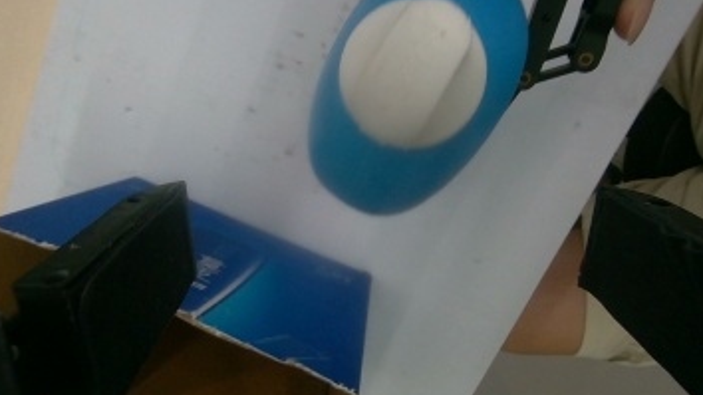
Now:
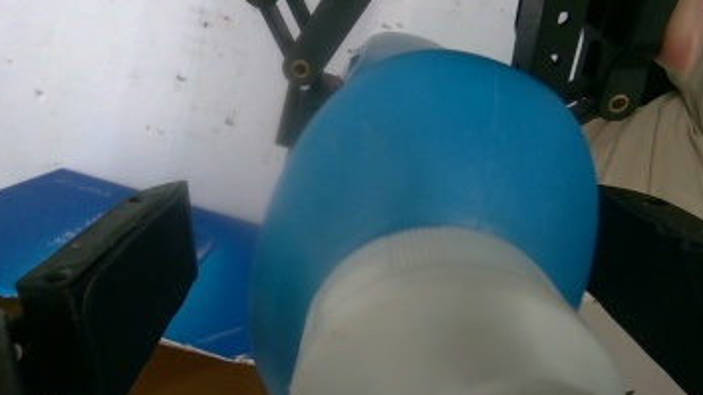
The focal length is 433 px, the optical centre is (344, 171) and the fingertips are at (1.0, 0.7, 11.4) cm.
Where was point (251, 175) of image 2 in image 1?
[303, 203]
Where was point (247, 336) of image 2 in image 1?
[295, 343]
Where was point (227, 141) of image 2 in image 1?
[284, 169]
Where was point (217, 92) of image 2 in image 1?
[281, 125]
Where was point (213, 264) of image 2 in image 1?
[260, 279]
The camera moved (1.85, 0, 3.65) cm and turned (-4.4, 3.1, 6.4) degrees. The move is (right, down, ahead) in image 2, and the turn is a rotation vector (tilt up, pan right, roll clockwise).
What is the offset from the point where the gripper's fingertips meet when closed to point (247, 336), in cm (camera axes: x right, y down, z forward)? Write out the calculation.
Same point in image 1: (295, 343)
Lens distortion: small
Corrected for the turn = (295, 343) rotated by (4.4, -3.1, -6.4) degrees = (290, 312)
Shift in x = 290 − 247 = 43 px
Pixels from centre = 290 − 344 = -54 px
Depth = (focal length × move right − pixels from centre × move ahead) ÷ shift = (433 × 1.85 − (-54) × 3.65) ÷ 43 = (801.05 − (-197.1)) ÷ 43 = 998.15 ÷ 43 = 23.2 cm
Right of the camera = (x − centre x) × depth ÷ focal length = (247 − 344) × 23.2 ÷ 433 = -5.2 cm
Down from the camera = (y − centre y) × depth ÷ focal length = (336 − 171) × 23.2 ÷ 433 = 8.8 cm
From the fingertips = (right, down, depth) − fingertips = (-5.2, 8.8, 23.2) − (1.0, 0.7, 11.4) = (-6.2, 8.1, 11.8) cm
Between the fingers? no
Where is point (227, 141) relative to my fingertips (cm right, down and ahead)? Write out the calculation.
Same point in image 1: (284, 169)
Lens distortion: small
Corrected for the turn = (284, 169) rotated by (4.4, -3.1, -6.4) degrees = (258, 144)
Shift in x = 258 − 227 = 31 px
Pixels from centre = 258 − 344 = -86 px
Depth = (focal length × move right − pixels from centre × move ahead) ÷ shift = (433 × 1.85 − (-86) × 3.65) ÷ 31 = (801.05 − (-313.9)) ÷ 31 = 1114.95 ÷ 31 = 36.0 cm
Right of the camera = (x − centre x) × depth ÷ focal length = (227 − 344) × 36.0 ÷ 433 = -9.7 cm
Down from the camera = (y − centre y) × depth ÷ focal length = (141 − 171) × 36.0 ÷ 433 = -2.5 cm
From the fingertips = (right, down, depth) − fingertips = (-9.7, -2.5, 36.0) − (1.0, 0.7, 11.4) = (-10.7, -3.2, 24.6) cm
Between the fingers? no
